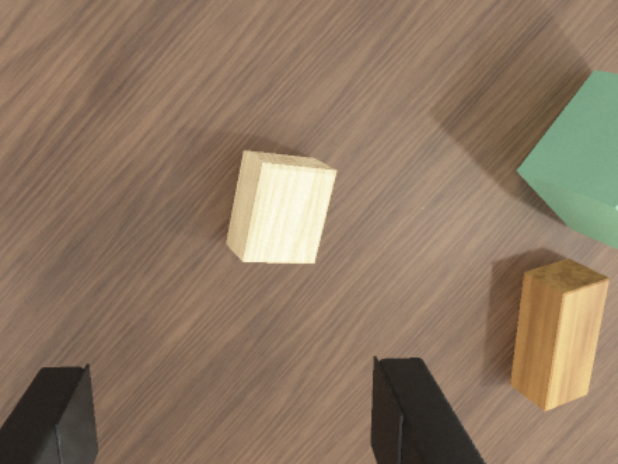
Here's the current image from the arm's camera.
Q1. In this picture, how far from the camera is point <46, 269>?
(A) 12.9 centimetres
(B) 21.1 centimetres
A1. B

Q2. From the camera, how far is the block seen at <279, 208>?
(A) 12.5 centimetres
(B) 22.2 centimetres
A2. B

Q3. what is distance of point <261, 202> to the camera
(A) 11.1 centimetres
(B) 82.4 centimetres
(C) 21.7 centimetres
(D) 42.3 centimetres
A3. C

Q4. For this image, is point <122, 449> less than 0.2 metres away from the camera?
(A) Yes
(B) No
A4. B

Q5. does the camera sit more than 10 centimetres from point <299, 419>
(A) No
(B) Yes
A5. B

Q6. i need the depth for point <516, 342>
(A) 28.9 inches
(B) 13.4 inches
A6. B

